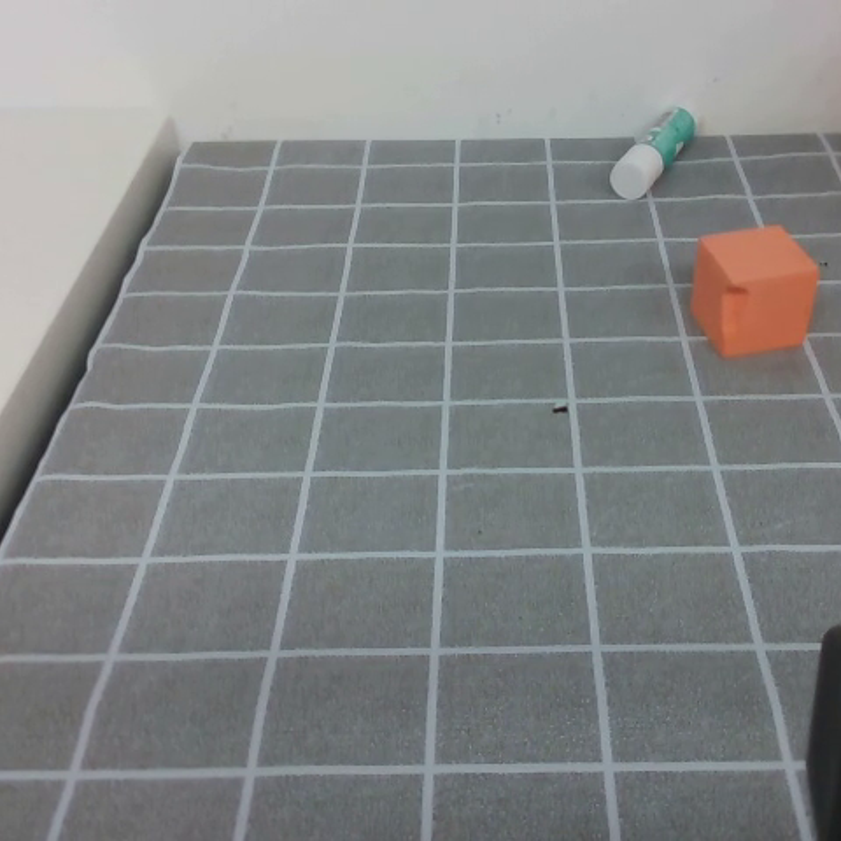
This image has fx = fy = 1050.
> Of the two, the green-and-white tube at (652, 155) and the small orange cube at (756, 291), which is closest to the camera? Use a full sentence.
Weighing the green-and-white tube at (652, 155) against the small orange cube at (756, 291) for camera distance, the nearer is the small orange cube.
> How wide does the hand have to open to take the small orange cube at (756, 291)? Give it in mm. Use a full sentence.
The estimated width of the small orange cube at (756, 291) is 51 mm.
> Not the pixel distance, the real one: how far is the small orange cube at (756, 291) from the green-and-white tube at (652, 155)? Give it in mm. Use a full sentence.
Measured point to point, the small orange cube at (756, 291) and the green-and-white tube at (652, 155) are 140 mm apart.
